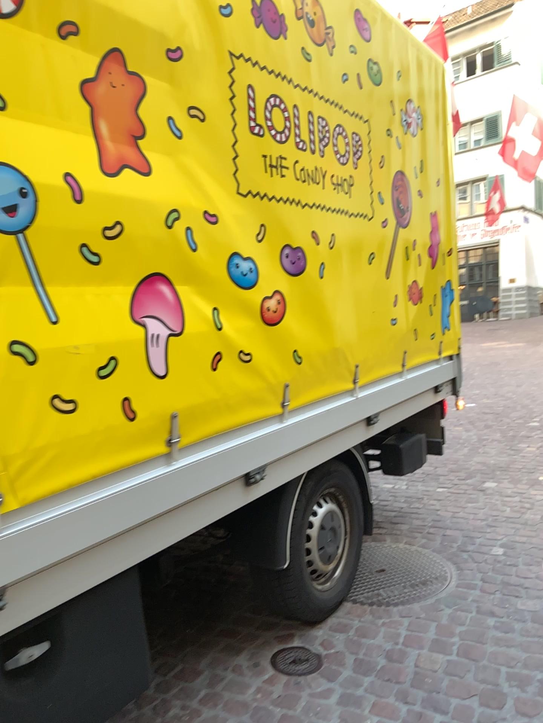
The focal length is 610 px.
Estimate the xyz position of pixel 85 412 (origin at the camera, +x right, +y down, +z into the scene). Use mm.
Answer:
(-441, 125, 1422)

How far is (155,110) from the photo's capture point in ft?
5.41

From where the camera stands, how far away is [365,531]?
306cm

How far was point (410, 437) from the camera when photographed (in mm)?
3535

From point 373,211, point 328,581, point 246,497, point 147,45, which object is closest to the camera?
point 147,45

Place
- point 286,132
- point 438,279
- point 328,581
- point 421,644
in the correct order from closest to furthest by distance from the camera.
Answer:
point 286,132, point 421,644, point 328,581, point 438,279

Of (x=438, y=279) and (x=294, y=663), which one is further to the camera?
(x=438, y=279)

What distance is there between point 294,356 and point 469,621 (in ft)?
4.42

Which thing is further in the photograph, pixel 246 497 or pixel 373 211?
pixel 373 211

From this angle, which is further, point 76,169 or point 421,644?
point 421,644

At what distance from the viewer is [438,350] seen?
373 cm

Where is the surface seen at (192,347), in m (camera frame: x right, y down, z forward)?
(-0.23, -0.03, 1.75)

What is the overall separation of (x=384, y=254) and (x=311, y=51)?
99 cm

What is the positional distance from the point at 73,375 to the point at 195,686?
1.40m

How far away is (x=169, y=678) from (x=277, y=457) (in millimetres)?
925

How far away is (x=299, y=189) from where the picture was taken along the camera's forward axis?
225 centimetres

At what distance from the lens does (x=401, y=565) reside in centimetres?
308

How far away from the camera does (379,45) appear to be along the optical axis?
2.88 metres

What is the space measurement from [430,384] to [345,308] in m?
1.24

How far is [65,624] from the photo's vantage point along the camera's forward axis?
1.45m

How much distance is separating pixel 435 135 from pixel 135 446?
2.84 metres

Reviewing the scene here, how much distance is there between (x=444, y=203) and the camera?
3.73m

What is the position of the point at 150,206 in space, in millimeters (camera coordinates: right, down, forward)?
(-327, -409, 1614)
